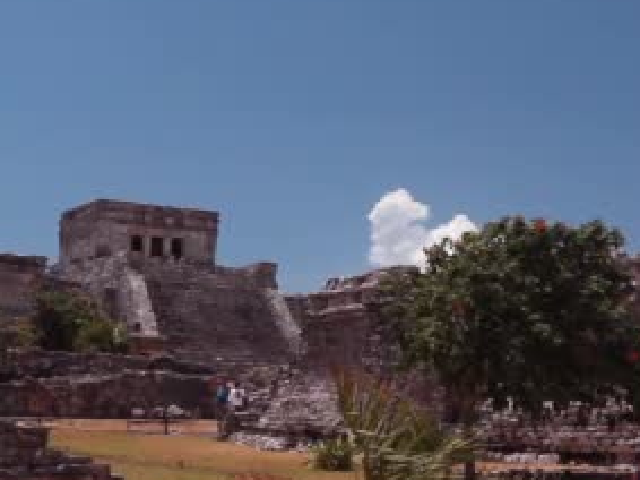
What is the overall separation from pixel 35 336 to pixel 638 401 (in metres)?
23.2

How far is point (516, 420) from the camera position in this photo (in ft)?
77.6

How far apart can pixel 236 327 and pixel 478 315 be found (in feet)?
98.9

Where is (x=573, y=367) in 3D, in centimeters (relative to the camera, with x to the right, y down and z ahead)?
(364, 184, 2004)

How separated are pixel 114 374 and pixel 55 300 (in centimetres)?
870

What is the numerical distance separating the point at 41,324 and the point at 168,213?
14.9 metres

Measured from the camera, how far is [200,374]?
3723 cm

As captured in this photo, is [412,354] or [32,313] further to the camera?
[32,313]

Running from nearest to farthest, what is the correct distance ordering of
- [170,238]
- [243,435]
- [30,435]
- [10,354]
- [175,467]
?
[30,435]
[175,467]
[243,435]
[10,354]
[170,238]

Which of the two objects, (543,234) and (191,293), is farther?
(191,293)

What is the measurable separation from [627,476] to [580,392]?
1.37 m

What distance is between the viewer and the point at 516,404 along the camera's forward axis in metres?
20.2

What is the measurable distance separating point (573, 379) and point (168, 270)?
32463 millimetres

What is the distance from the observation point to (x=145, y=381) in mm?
33787

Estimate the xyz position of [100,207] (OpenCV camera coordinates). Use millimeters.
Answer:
(-8770, -1311, 54504)

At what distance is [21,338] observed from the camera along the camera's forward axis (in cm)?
3539

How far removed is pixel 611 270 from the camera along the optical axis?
20807 mm

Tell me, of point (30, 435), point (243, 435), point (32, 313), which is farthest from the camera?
point (32, 313)

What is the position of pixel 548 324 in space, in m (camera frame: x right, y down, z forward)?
(3.22, 1.20, 19.67)

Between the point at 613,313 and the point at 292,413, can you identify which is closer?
the point at 613,313

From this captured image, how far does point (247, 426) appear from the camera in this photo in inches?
1052

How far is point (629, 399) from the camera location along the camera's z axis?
20008mm

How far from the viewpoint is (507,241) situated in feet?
68.4
